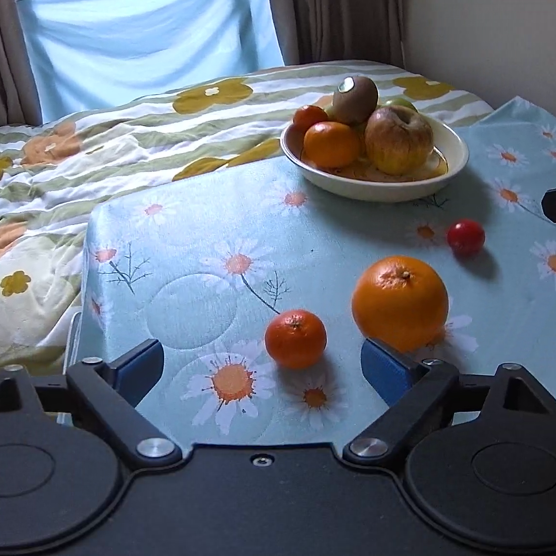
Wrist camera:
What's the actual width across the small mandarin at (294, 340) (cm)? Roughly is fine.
4 centimetres
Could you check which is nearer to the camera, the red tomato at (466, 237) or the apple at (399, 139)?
The red tomato
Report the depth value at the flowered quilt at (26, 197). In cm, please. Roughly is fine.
84 centimetres
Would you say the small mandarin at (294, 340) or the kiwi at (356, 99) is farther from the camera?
The kiwi
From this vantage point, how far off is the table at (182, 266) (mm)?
293 millimetres
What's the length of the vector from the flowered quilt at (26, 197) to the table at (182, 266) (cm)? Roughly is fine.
82 centimetres
